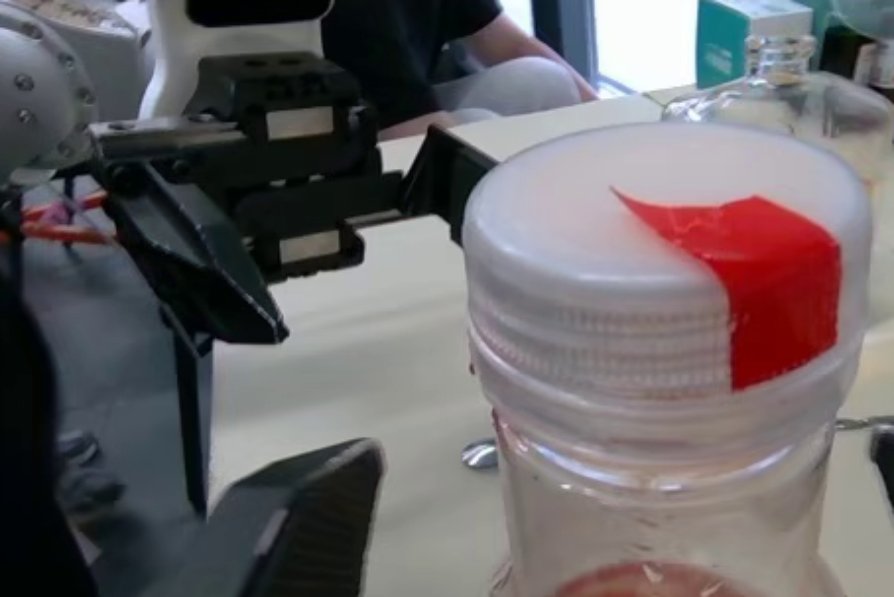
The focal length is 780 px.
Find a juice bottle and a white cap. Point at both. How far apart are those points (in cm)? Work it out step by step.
Juice bottle: pixel (631, 414), depth: about 6.4 cm
White cap: pixel (609, 331), depth: about 6.1 cm
Difference across the image: about 0.7 cm
Depth difference = 6.4 - 6.1 = 0.3 cm
Straight-line distance = sqrt(difference across the image^2 + depth difference^2) = sqrt(0.7^2 + 0.3^2) = 0.8 cm
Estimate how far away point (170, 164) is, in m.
0.19
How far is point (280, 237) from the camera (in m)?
0.22
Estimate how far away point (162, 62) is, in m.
0.21
